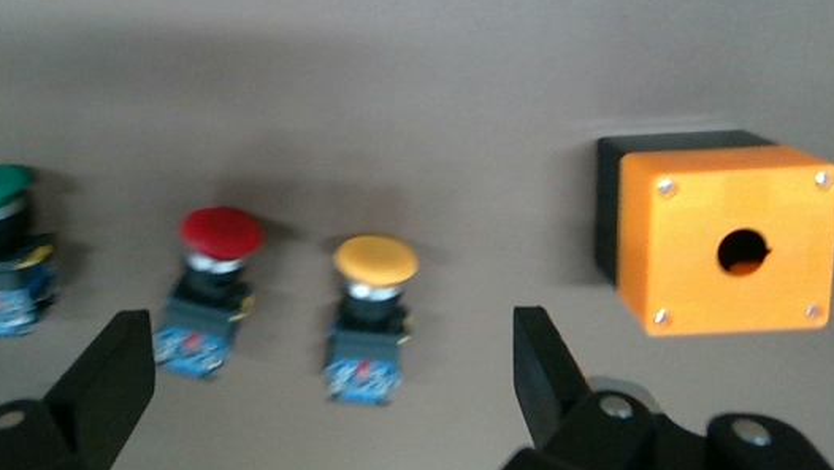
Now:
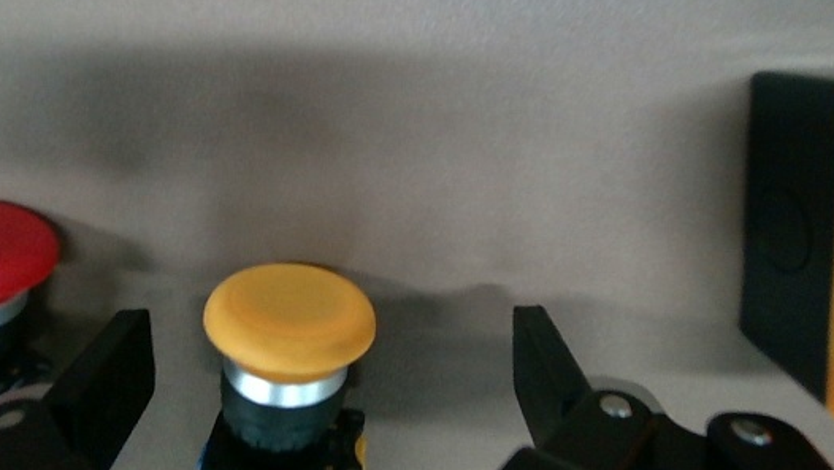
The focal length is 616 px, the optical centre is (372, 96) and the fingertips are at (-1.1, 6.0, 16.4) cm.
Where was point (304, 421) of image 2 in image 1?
[382, 307]
